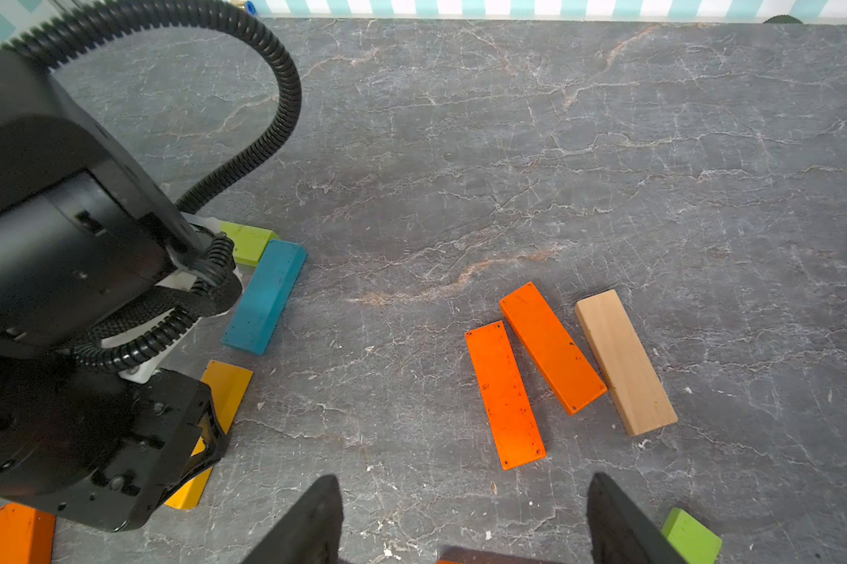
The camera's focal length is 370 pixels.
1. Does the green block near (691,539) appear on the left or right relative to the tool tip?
right
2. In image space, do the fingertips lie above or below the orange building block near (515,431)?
below
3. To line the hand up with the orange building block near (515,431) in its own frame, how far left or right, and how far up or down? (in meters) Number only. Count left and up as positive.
[-0.032, -0.095]
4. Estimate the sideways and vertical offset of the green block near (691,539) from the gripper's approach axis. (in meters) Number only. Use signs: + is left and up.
[-0.129, -0.123]
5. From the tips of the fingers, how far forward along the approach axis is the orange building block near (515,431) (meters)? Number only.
0.116
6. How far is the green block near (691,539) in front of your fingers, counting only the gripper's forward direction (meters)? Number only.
0.069
